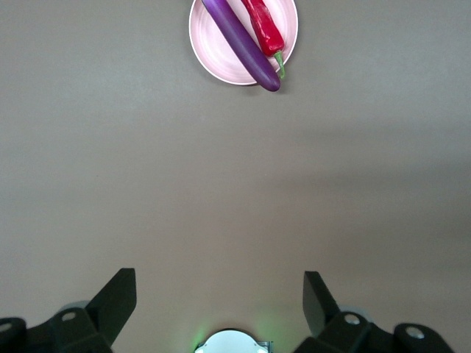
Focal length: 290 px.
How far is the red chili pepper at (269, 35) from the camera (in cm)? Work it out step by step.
True size ≈ 3.9 cm
Endpoints: (258, 40), (279, 32)
Apparent size = sqrt((279 - 258)^2 + (40 - 32)^2) = 22 px
Depth = focal length * true size / apparent size = 290 * 3.9 / 22 = 51.4 cm
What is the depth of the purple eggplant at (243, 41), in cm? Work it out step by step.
True size ≈ 3.8 cm
Endpoints: (233, 49), (251, 37)
Apparent size = sqrt((251 - 233)^2 + (49 - 37)^2) = 22 px
Depth = focal length * true size / apparent size = 290 * 3.8 / 22 = 50.1 cm
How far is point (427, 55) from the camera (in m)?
0.541
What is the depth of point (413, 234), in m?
0.641
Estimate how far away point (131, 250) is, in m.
0.673
